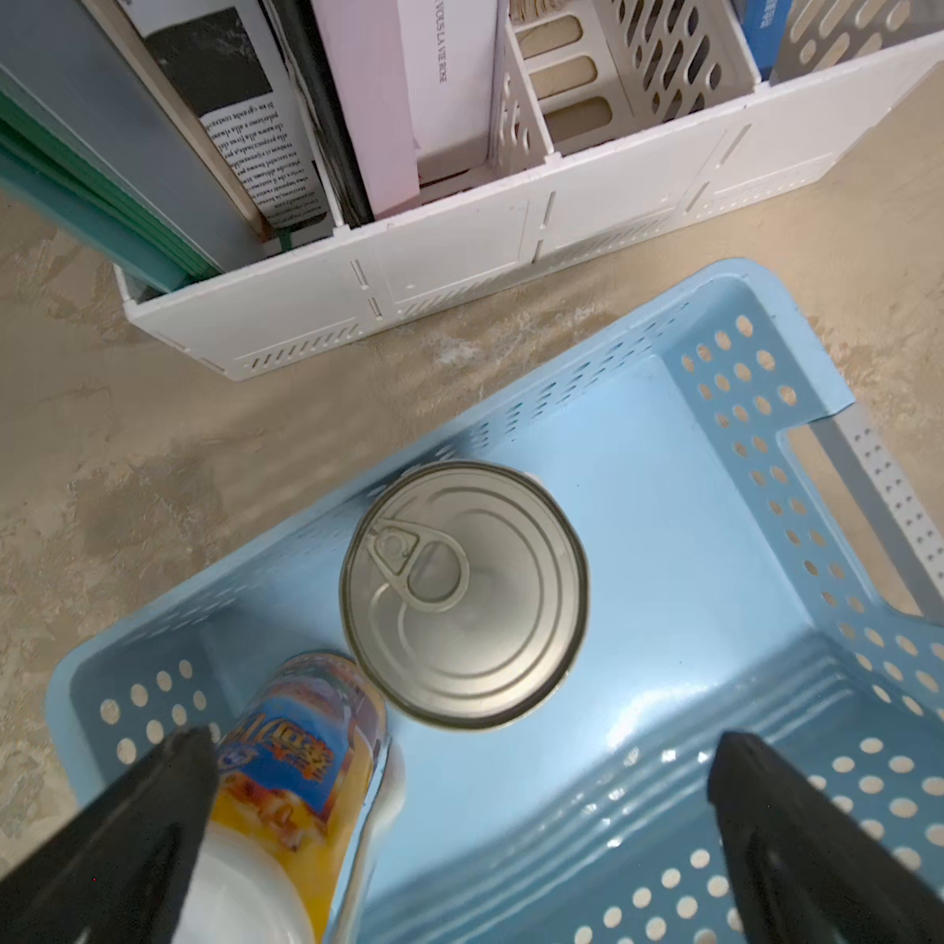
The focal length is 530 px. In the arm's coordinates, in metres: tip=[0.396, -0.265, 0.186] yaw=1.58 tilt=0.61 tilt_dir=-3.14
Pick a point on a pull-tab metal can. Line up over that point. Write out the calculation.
Pull-tab metal can: at (465, 593)
Going straight down, the gripper lands at: (470, 677)
Gap right in the picture ≈ -0.002 m
Gap up in the picture ≈ 0.022 m
Picture right, in the arm's axes = (cos(yaw), sin(yaw)) = (cos(1.58), sin(1.58)) = (-0.009, 1.000)
Picture up, in the arm's axes = (-sin(yaw), cos(yaw)) = (-1.000, -0.009)
Move = gap right * picture right + gap up * picture up = -0.002 * (-0.009, 1.000) + 0.022 * (-1.000, -0.009) = (-0.022, -0.002) m
Target = tip + move = (0.396, -0.265) + (-0.022, -0.002) = (0.374, -0.267) m
Distance to move = sqrt((-0.022)^2 + (-0.002)^2) = 0.022 m
Lined up before moving (within 0.02 m)? 0.022 >= 0.02, so no
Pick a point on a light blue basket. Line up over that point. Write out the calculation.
Light blue basket: at (882, 507)
Going straight down, the gripper lands at: (470, 677)
Gap right in the picture ≈ 0.145 m
Gap up in the picture ≈ 0.046 m
Picture right, in the arm's axes = (cos(yaw), sin(yaw)) = (cos(1.58), sin(1.58)) = (-0.009, 1.000)
Picture up, in the arm's axes = (-sin(yaw), cos(yaw)) = (-1.000, -0.009)
Move = gap right * picture right + gap up * picture up = 0.145 * (-0.009, 1.000) + 0.046 * (-1.000, -0.009) = (-0.047, 0.145) m
Target = tip + move = (0.396, -0.265) + (-0.047, 0.145) = (0.349, -0.120) m
Distance to move = sqrt((-0.047)^2 + 0.145^2) = 0.152 m
Lined up before moving (within 0.02 m)? 0.152 >= 0.02, so no
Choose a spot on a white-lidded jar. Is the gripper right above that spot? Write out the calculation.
White-lidded jar: at (294, 785)
Going straight down, the gripper lands at: (470, 677)
Gap right in the picture ≈ -0.051 m
Gap up in the picture ≈ -0.031 m
Picture right, in the arm's axes = (cos(yaw), sin(yaw)) = (cos(1.58), sin(1.58)) = (-0.009, 1.000)
Picture up, in the arm's axes = (-sin(yaw), cos(yaw)) = (-1.000, -0.009)
Move = gap right * picture right + gap up * picture up = -0.051 * (-0.009, 1.000) + (-0.031) * (-1.000, -0.009) = (0.031, -0.051) m
Target = tip + move = (0.396, -0.265) + (0.031, -0.051) = (0.427, -0.316) m
Distance to move = sqrt(0.031^2 + (-0.051)^2) = 0.060 m
Lined up (within 0.02 m)? 0.060 >= 0.02, so no
